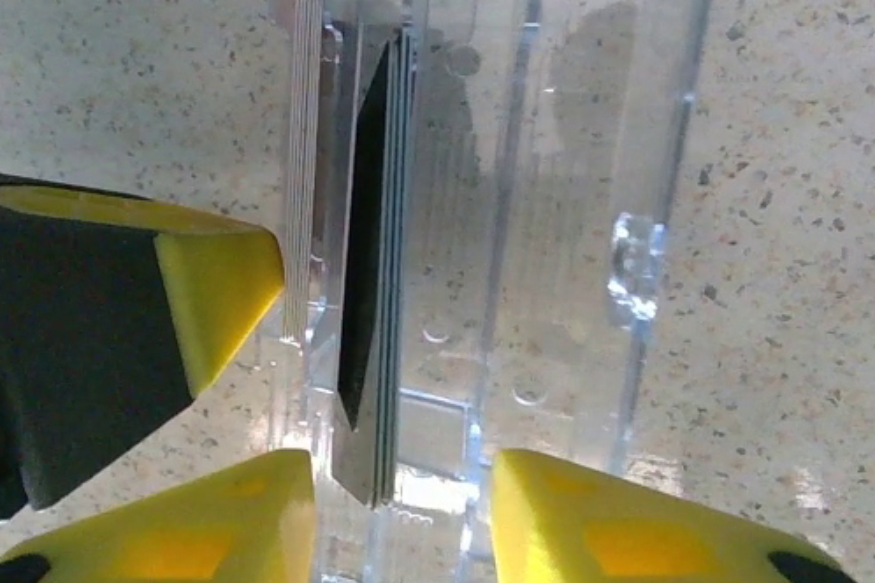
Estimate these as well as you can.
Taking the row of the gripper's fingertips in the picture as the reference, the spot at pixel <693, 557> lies below it.
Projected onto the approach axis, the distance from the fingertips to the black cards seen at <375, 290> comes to 3.9 cm.
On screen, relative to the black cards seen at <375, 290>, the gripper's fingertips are lower.
